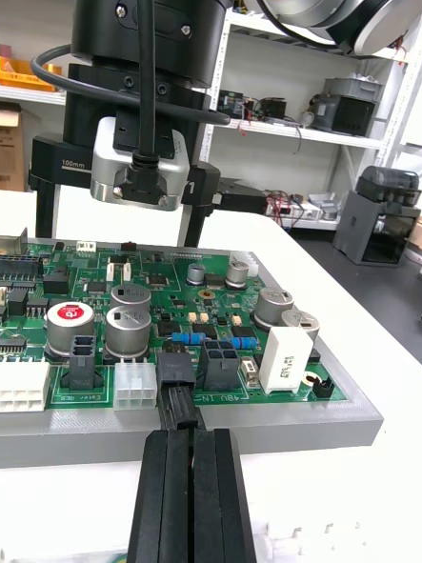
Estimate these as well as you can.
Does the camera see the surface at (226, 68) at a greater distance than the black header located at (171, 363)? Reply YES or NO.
YES
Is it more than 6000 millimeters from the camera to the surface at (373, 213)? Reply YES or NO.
NO
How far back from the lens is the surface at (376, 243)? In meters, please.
approx. 2.579 meters
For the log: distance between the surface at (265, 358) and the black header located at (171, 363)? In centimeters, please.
approx. 3.8 centimeters
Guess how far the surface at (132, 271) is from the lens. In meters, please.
approx. 0.223 meters
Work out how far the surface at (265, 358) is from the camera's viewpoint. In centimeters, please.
approx. 14.9 centimeters
